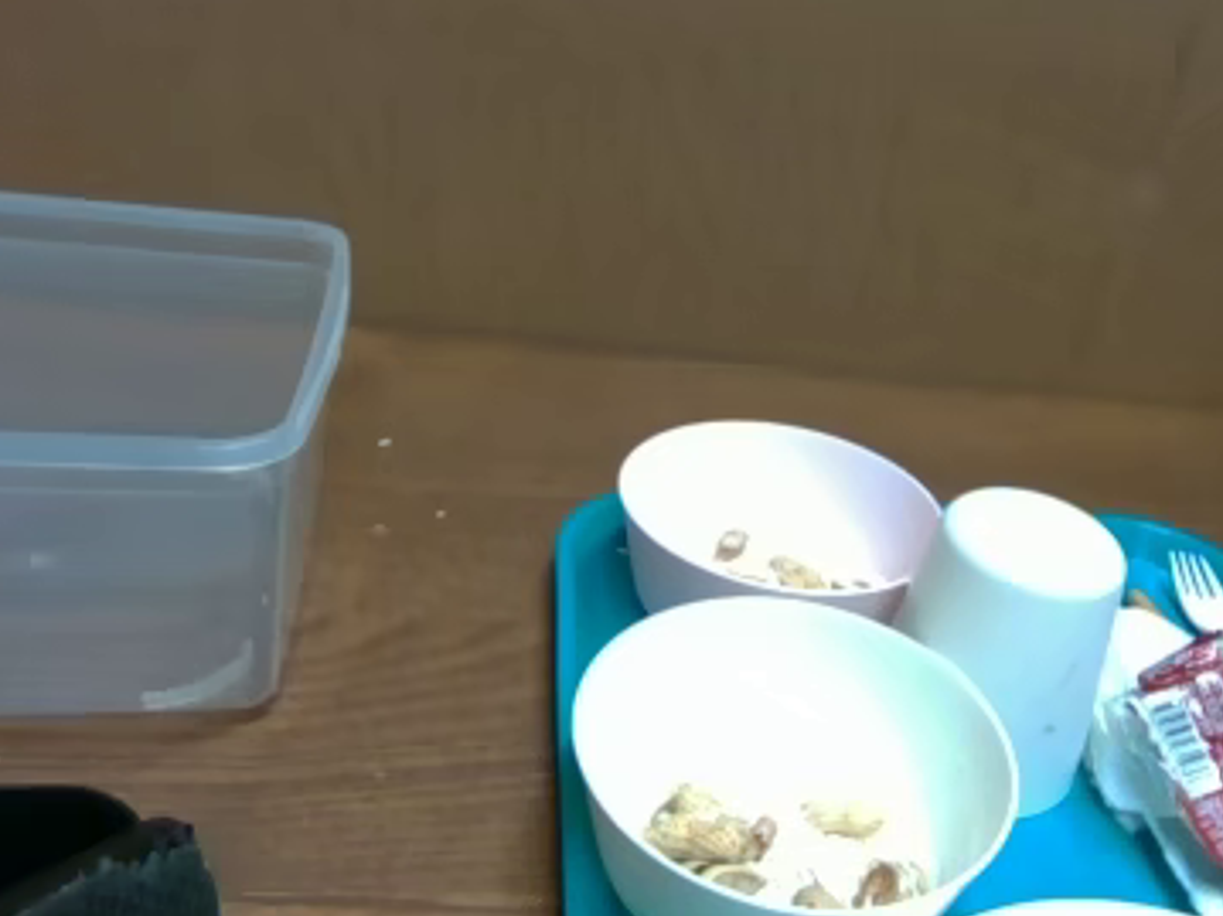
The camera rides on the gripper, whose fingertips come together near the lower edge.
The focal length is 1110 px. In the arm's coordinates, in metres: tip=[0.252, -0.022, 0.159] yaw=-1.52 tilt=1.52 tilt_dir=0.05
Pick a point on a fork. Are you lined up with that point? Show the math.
Fork: at (1204, 604)
Spot straight below the gripper: below the picture
Error right in the picture ≈ 0.223 m
Error up in the picture ≈ 0.317 m
Picture right, in the arm's axes = (cos(yaw), sin(yaw)) = (cos(-1.52), sin(-1.52)) = (0.051, -0.999)
Picture up, in the arm's axes = (-sin(yaw), cos(yaw)) = (0.999, 0.051)
Move = error right * picture right + error up * picture up = 0.223 * (0.051, -0.999) + 0.317 * (0.999, 0.051) = (0.328, -0.207) m
Goal = tip + move = (0.252, -0.022) + (0.328, -0.207) = (0.580, -0.229) m
Length of the move = sqrt(0.328^2 + (-0.207)^2) = 0.388 m
Lined up (within 0.02 m)? 0.388 >= 0.02, so no
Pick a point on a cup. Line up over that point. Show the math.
Cup: at (1016, 590)
Spot straight below the gripper: below the picture
Error right in the picture ≈ 0.095 m
Error up in the picture ≈ 0.195 m
Picture right, in the arm's axes = (cos(yaw), sin(yaw)) = (cos(-1.52), sin(-1.52)) = (0.051, -0.999)
Picture up, in the arm's axes = (-sin(yaw), cos(yaw)) = (0.999, 0.051)
Move = error right * picture right + error up * picture up = 0.095 * (0.051, -0.999) + 0.195 * (0.999, 0.051) = (0.200, -0.085) m
Goal = tip + move = (0.252, -0.022) + (0.200, -0.085) = (0.452, -0.107) m
Length of the move = sqrt(0.200^2 + (-0.085)^2) = 0.217 m
Lined up before moving (within 0.02 m)? 0.217 >= 0.02, so no
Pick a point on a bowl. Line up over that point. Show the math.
Bowl: at (757, 696)
Spot straight below the gripper: below the picture
Error right in the picture ≈ 0.029 m
Error up in the picture ≈ 0.191 m
Picture right, in the arm's axes = (cos(yaw), sin(yaw)) = (cos(-1.52), sin(-1.52)) = (0.051, -0.999)
Picture up, in the arm's axes = (-sin(yaw), cos(yaw)) = (0.999, 0.051)
Move = error right * picture right + error up * picture up = 0.029 * (0.051, -0.999) + 0.191 * (0.999, 0.051) = (0.192, -0.019) m
Goal = tip + move = (0.252, -0.022) + (0.192, -0.019) = (0.444, -0.041) m
Length of the move = sqrt(0.192^2 + (-0.019)^2) = 0.193 m
Lined up before moving (within 0.02 m)? 0.193 >= 0.02, so no
